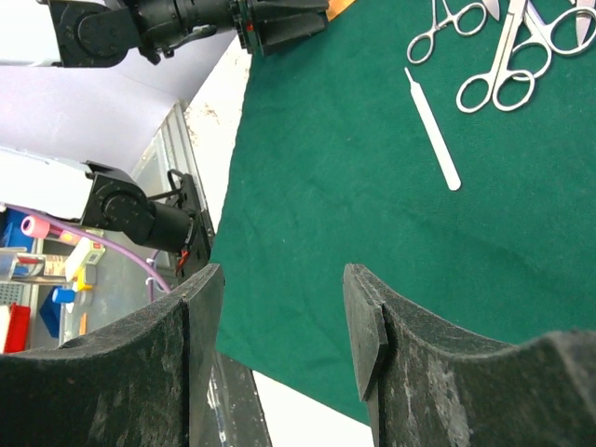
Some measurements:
Q: Where does the thin silver instrument at pixel (445, 163) sit laterally compared with the fingertips?
A: 4.6 in to the right.
Q: Along the tool's pointing axis, how far past the tip is the thin silver instrument at pixel (445, 163)?
A: 4.9 in.
Q: Is the green cloth at pixel (338, 182) to your left, gripper-wise?
A: Nope.
